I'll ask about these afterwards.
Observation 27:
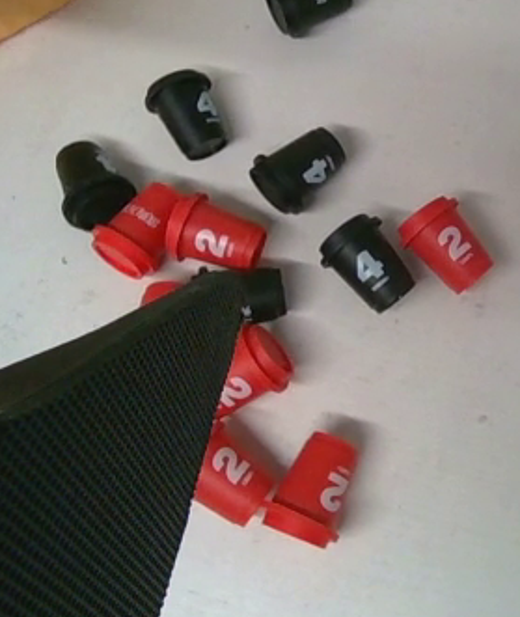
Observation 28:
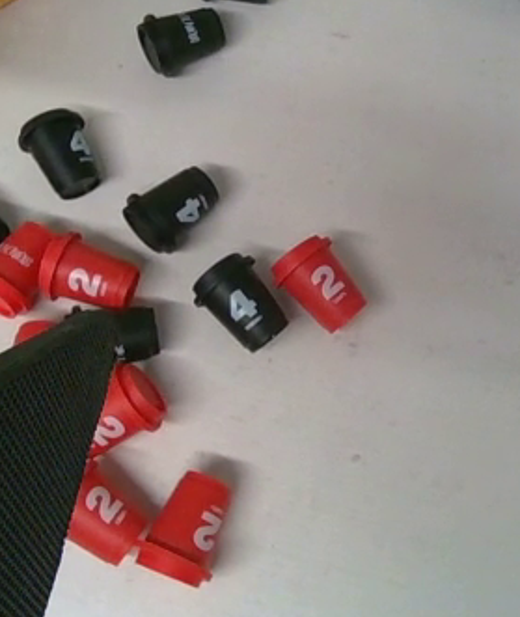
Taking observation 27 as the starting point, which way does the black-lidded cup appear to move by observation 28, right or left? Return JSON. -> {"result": "left"}
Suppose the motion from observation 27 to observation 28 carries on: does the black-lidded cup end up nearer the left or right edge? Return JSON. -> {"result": "left"}
